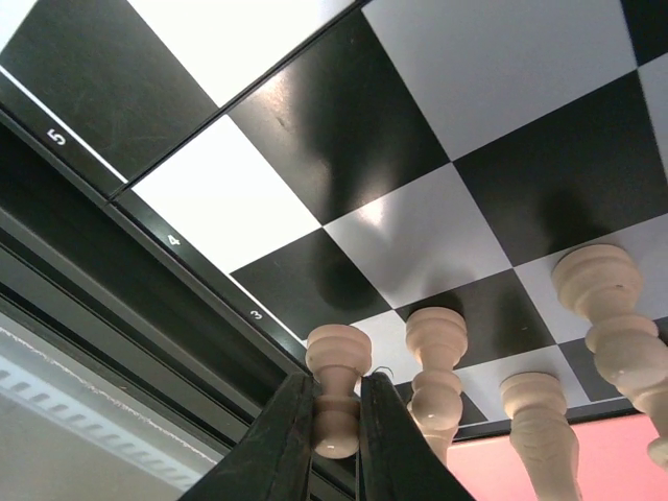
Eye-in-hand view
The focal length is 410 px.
How far is the spot at pixel x=495, y=164 away from the spot at pixel x=257, y=26? In inches, please. No need to be exact. Spell it out.
=> two inches
From the camera's point of view, is the spot at pixel x=233, y=316 more than 2 inches away?
=> yes
What's the depth to the spot at pixel x=257, y=26? In inches, please. No need to be exact. Spell it out.
=> three inches
